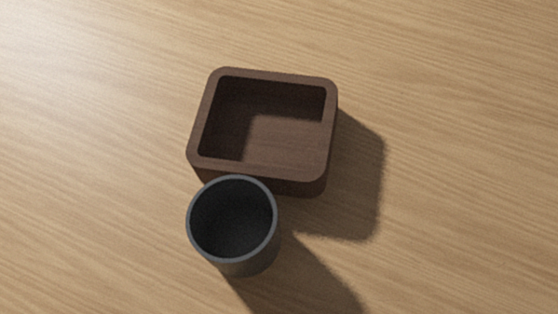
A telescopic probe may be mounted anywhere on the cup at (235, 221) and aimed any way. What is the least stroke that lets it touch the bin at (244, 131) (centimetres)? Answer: 0.8
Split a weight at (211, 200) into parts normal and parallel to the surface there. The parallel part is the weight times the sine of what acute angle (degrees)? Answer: 88
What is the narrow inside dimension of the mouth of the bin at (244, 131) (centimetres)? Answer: 6.0
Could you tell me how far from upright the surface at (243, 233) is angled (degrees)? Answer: 90
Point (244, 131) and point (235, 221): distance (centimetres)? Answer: 6.0
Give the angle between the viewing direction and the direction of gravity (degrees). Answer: 27
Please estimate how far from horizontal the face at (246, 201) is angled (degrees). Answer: 86
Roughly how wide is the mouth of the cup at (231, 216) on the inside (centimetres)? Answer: 4.5
